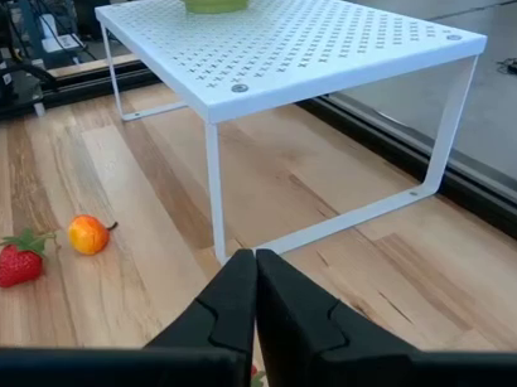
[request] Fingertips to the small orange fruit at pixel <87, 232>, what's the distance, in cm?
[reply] 24.5 cm from the fingertips.
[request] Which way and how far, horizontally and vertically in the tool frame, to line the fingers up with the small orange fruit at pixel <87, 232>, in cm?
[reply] Move 11.5 cm to the left and 8.7 cm down.
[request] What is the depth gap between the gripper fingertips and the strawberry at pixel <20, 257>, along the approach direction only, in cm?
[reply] Something like 17.1 cm.
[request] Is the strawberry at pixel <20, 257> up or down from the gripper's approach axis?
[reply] In the gripper frame, pointing straight at the strawberry at pixel <20, 257> requires the gripper to move down.
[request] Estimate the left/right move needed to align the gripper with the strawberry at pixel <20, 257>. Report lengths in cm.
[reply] I'd say 15.8 cm to the left.
